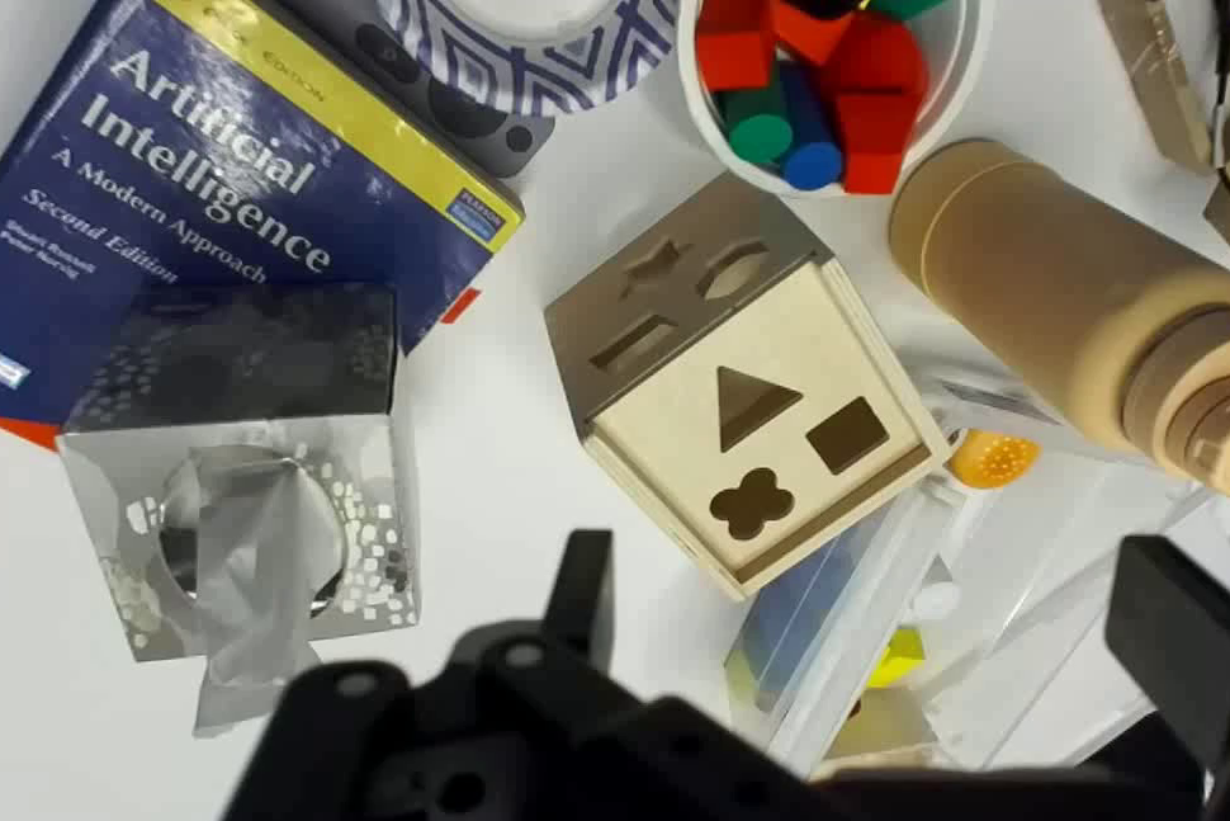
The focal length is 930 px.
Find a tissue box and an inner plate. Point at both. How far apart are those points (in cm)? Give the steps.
Tissue box: at (252, 369), depth ≈ 36.9 cm
Inner plate: at (540, 71), depth ≈ 44.4 cm
Gap in the image plane ≈ 18.1 cm
Depth gap = 44.4 - 36.9 = 7.5 cm
Distance = √(gap in the image plane² + depth gap²) = √(18.1² + 7.5²) = 19.6 cm
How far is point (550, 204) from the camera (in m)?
0.499
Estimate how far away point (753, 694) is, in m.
0.689
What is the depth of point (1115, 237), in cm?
42.7
